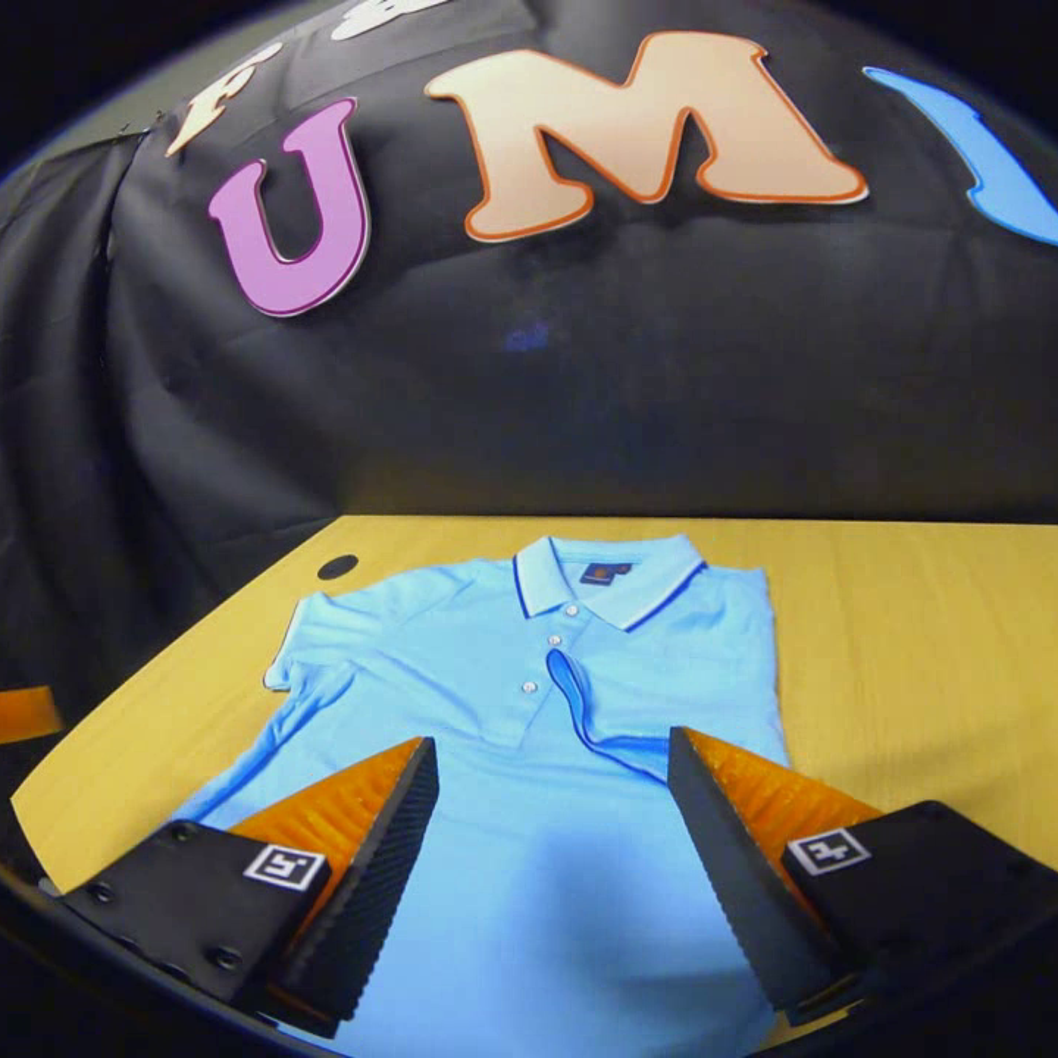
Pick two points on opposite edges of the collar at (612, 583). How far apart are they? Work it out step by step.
Real size ≈ 14.2 cm
Edge pixels: (516, 584), (687, 583)
Size in pixels = sqrt((687 - 516)^2 + (584 - 583)^2) = 171 px
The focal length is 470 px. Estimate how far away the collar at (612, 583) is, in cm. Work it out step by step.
Depth = focal length * real size / size in pixels = 470 * 14.2 / 171 = 39.0 cm
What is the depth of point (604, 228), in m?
0.311
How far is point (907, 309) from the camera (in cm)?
26.5
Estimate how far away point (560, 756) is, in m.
0.231
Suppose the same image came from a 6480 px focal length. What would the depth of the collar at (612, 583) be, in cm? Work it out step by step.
Depth = focal length * real size / size in pixels = 6480 * 14.2 / 171 = 538.1 cm
